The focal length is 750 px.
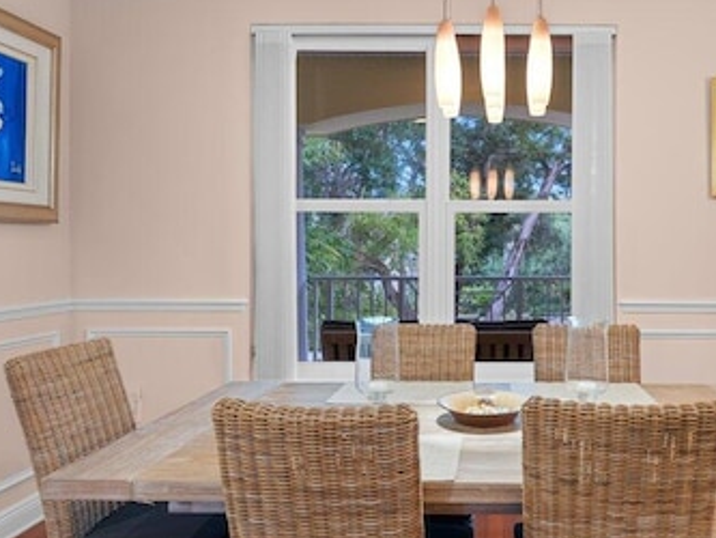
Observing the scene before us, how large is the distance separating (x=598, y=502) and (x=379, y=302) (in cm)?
250

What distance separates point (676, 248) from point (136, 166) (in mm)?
2634

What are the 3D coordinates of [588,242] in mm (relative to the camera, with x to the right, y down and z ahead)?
(1122, -130, 3513)

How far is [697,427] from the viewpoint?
49.0 inches

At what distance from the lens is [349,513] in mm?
1410

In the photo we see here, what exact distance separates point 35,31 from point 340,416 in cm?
280

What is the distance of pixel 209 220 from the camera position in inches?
148

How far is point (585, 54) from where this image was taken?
3.43 m

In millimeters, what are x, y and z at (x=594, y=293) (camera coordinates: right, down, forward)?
(1141, 122, 3479)

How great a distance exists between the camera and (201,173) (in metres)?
3.77

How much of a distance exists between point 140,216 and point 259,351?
0.87 m

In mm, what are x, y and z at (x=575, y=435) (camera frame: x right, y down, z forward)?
(388, 298, 1301)

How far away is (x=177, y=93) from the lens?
377 centimetres

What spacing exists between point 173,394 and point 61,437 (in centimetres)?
172

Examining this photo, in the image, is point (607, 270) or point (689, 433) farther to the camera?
point (607, 270)

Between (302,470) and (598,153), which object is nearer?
(302,470)

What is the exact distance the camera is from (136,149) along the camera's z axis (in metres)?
3.81

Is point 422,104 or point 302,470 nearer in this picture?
point 302,470

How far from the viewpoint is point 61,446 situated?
2117mm

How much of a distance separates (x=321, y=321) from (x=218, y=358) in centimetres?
51

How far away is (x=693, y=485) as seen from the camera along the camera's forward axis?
128 centimetres
